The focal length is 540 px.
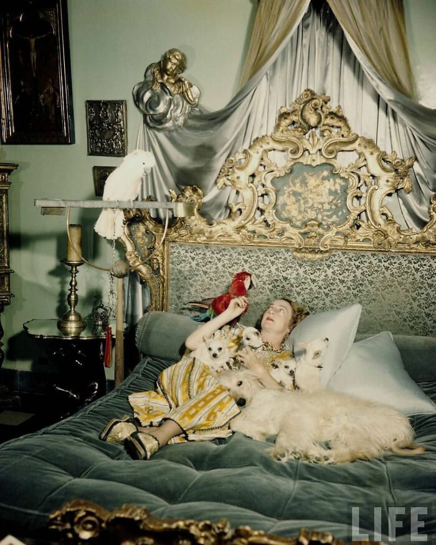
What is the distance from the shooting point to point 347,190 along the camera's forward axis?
3113 mm

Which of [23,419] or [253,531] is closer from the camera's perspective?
[253,531]

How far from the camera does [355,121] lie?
311 centimetres

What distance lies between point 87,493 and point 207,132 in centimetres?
224

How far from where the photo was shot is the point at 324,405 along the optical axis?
2172mm

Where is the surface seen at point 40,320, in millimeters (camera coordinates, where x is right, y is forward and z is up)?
(-1176, 3543, -315)

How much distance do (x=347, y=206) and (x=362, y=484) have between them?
178 centimetres

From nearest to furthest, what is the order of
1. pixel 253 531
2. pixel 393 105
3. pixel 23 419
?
pixel 253 531, pixel 393 105, pixel 23 419

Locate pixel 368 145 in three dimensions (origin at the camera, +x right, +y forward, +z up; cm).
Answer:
(86, 305, 73)

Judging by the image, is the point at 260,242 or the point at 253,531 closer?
the point at 253,531

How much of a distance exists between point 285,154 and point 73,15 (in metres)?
1.68

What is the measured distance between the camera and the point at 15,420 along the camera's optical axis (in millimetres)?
3383

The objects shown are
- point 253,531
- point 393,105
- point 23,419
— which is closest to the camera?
point 253,531

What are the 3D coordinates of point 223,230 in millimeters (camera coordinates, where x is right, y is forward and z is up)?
(36, 3248, 255)

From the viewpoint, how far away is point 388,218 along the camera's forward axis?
3.06 metres

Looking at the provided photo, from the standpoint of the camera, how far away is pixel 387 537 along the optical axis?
1426 mm

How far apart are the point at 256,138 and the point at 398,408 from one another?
1.72 metres

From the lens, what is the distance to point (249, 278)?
286 centimetres

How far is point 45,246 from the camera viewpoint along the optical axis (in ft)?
12.4

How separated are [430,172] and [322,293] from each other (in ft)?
2.95

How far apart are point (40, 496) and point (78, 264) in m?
1.79

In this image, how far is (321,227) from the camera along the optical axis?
3145 millimetres
